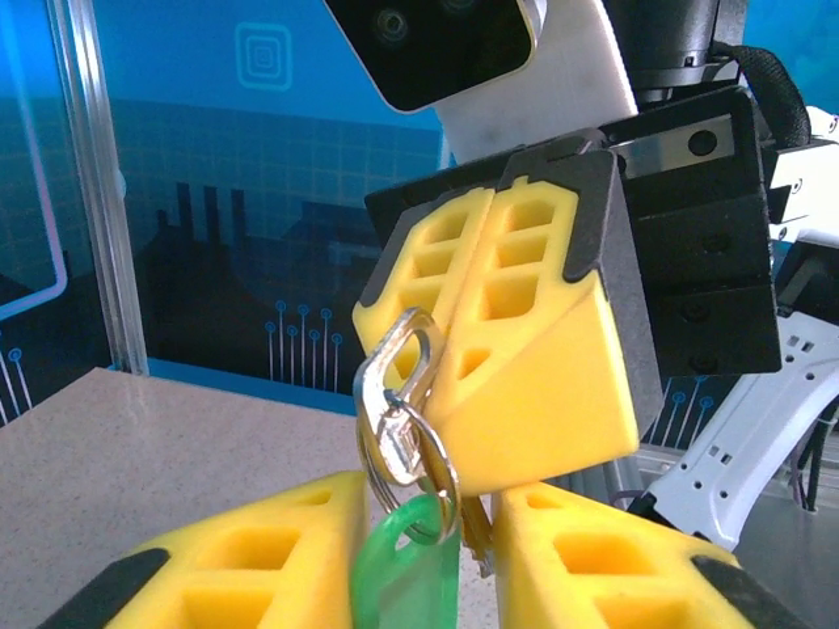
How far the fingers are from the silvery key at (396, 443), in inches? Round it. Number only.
1
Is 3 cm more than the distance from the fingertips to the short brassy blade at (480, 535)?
Yep.
